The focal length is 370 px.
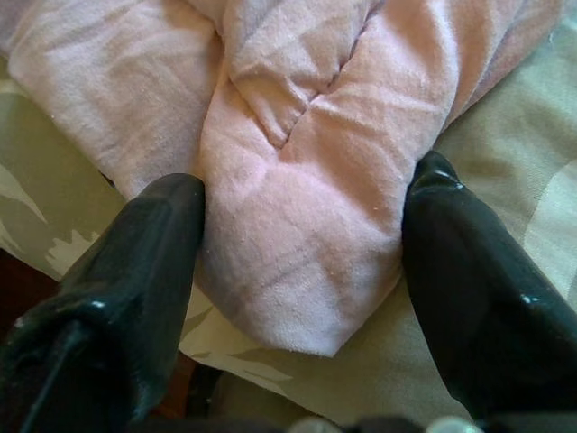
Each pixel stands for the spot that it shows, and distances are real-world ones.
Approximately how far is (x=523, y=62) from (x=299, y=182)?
0.070 meters

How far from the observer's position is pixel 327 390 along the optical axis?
9.8cm

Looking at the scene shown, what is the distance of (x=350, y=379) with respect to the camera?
95mm

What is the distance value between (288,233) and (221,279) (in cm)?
2.0

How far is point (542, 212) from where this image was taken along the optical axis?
9.2cm

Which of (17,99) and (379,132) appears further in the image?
(17,99)

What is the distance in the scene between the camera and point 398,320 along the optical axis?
0.092 metres

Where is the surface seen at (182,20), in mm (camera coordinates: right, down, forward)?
(-29, -55, 102)

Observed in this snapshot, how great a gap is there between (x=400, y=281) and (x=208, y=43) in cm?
8.4

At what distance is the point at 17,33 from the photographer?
0.103m

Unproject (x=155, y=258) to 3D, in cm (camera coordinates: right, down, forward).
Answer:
(-2.2, 0.8, 6.1)

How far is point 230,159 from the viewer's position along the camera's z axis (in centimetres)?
9.0

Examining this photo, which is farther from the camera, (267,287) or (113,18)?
(113,18)

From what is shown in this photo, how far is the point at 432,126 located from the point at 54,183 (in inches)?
4.33

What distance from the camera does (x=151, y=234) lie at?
0.063m

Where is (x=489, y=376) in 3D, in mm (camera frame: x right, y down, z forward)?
(35, 28, 61)

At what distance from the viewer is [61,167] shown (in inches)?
4.25

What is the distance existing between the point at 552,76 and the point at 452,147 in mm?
32

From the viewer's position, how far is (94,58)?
0.101m

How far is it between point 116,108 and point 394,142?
0.247 feet
